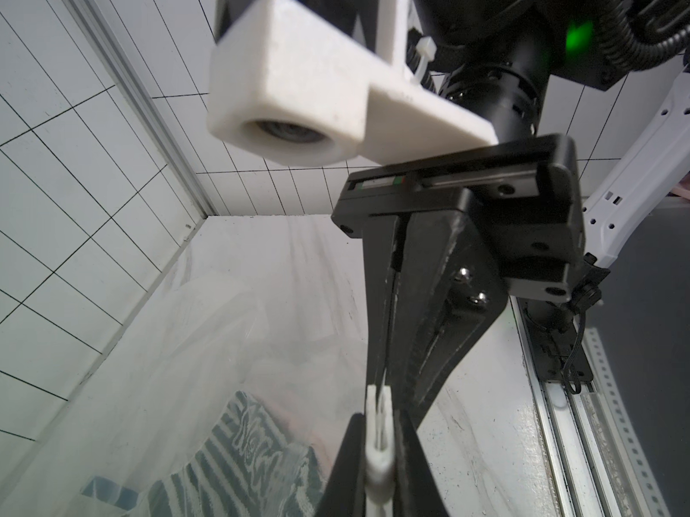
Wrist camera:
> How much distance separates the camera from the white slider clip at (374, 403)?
~0.093 m
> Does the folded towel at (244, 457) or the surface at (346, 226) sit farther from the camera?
the folded towel at (244, 457)
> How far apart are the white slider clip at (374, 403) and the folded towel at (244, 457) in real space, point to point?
~0.380 m
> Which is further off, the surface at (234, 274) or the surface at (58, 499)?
the surface at (234, 274)
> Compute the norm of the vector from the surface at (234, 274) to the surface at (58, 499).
~0.361 m
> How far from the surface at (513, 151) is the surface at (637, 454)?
~0.435 m
